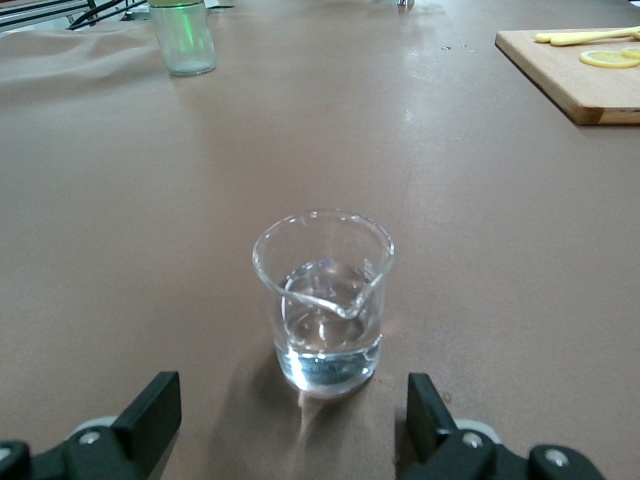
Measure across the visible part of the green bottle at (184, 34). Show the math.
True size ~ 6.9 cm
Endpoints: (158, 40), (209, 30)
Size in pixels = sqrt((209 - 158)**2 + (40 - 30)**2) = 52 px
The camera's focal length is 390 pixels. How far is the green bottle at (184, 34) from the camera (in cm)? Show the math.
Distance from the camera = focal length * true size / size in pixels = 390 * 6.9 / 52 = 51.8 cm
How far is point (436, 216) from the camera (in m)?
0.246
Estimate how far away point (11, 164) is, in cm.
33.6
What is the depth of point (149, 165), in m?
0.321
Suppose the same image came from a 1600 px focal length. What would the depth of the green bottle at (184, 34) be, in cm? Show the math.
Distance from the camera = focal length * true size / size in pixels = 1600 * 6.9 / 52 = 212.3 cm
